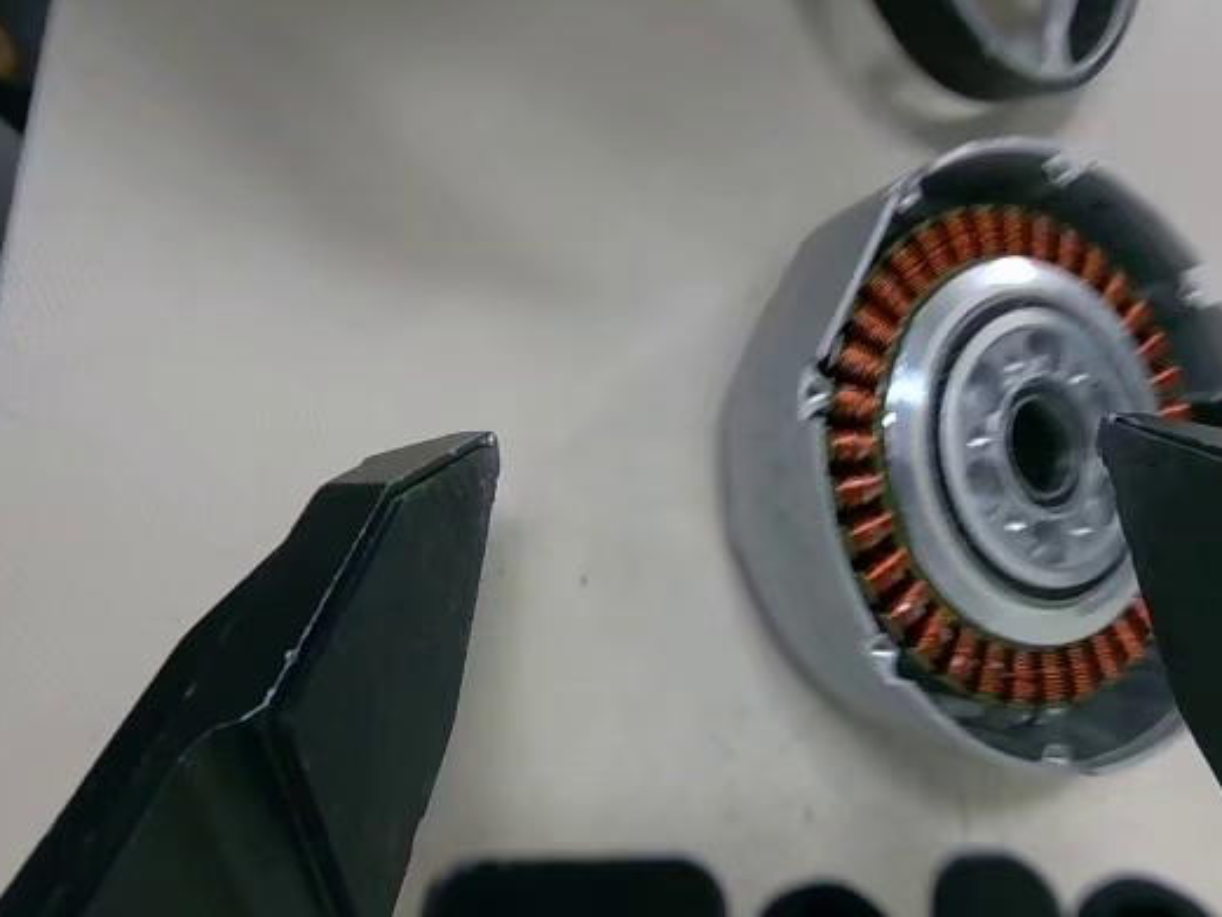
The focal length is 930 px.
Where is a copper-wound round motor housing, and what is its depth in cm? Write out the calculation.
Pixel: (951, 336)
Edge pixels: (918, 735), (1035, 141)
Size in pixels = sqrt((1035 - 918)**2 + (735 - 141)**2) = 605 px
Physical size ~ 9.5 cm
Distance from the camera = focal length * physical size / size in pixels = 930 * 9.5 / 605 = 14.6 cm
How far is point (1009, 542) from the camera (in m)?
0.139
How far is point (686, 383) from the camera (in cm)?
14.7
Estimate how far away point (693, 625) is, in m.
0.137
